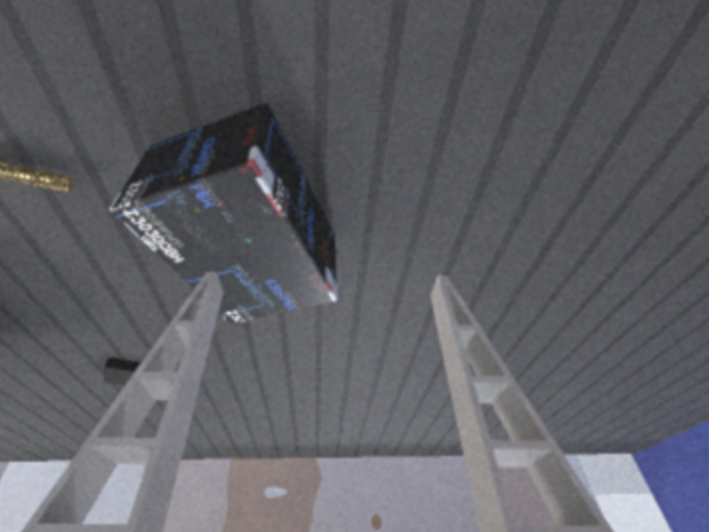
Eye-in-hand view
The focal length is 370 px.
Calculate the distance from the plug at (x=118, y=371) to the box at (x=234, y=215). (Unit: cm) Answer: about 27.6cm
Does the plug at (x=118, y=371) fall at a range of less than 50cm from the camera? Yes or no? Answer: yes
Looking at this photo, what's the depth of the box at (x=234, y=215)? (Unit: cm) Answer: about 14.7cm
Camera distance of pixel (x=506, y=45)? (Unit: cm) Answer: about 14.8cm
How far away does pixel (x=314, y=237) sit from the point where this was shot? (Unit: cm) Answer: about 18.3cm
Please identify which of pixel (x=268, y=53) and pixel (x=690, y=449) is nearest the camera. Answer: pixel (x=268, y=53)
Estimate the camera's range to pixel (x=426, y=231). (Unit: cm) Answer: about 23.2cm
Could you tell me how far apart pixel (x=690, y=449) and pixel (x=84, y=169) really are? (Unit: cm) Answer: about 79.3cm
